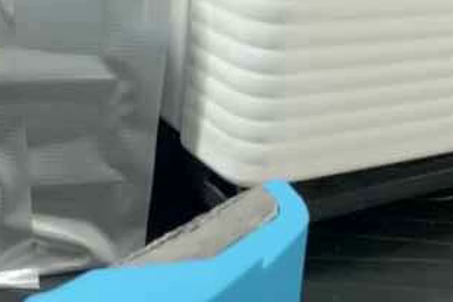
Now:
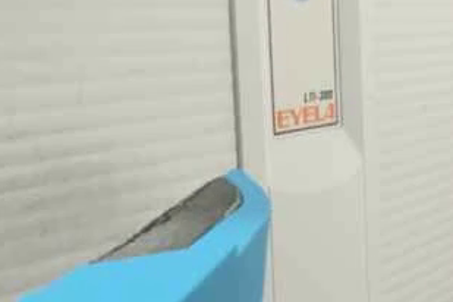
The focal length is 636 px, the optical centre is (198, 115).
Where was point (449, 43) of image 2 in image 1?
out of view
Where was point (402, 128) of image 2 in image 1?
out of view
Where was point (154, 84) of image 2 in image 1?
out of view
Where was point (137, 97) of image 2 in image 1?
out of view
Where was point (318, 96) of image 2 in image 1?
out of view
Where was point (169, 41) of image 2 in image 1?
out of view
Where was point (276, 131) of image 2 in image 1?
out of view
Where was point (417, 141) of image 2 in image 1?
out of view
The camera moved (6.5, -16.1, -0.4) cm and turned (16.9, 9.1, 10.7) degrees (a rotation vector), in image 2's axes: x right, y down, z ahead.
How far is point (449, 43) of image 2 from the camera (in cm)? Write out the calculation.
In image 1: out of view, so can't triangulate
Depth by eye ≈ 27.1 cm
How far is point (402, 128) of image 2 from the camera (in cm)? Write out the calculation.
In image 1: out of view, so can't triangulate
Depth by eye ≈ 25.4 cm
